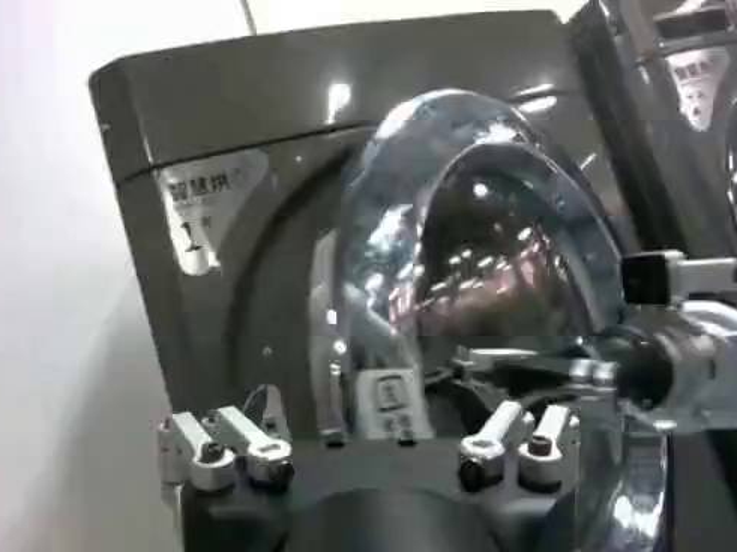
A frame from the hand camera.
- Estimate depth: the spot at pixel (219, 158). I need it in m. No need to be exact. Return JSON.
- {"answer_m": 0.54}
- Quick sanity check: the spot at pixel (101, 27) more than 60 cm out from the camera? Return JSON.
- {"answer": true}
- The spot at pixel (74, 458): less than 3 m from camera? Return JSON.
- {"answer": true}
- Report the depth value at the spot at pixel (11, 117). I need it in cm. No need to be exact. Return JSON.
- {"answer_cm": 115}
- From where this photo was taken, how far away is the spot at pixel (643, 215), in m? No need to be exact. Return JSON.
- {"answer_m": 0.79}
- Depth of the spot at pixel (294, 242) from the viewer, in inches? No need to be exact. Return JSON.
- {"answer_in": 22}
